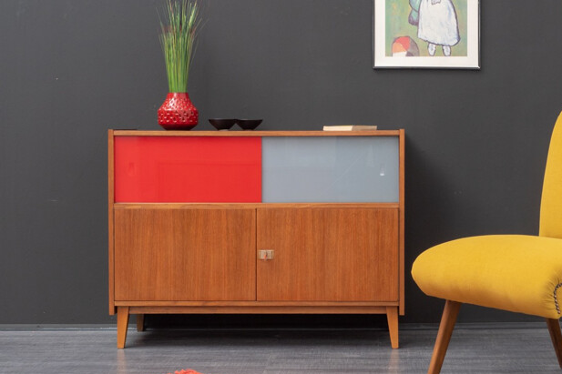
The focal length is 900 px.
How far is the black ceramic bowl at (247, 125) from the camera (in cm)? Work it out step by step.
Endpoints: (235, 122), (262, 122)
Actual size ≈ 11.5 cm
Size in pixels = 262 - 235 = 27 px
Distance = focal length × actual size / size in pixels = 900 × 11.5 / 27 = 383.3 cm
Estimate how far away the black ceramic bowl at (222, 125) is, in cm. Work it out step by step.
Endpoints: (208, 122), (235, 122)
Actual size ≈ 11.6 cm
Size in pixels = 235 - 208 = 27 px
Distance = focal length × actual size / size in pixels = 900 × 11.6 / 27 = 386.7 cm
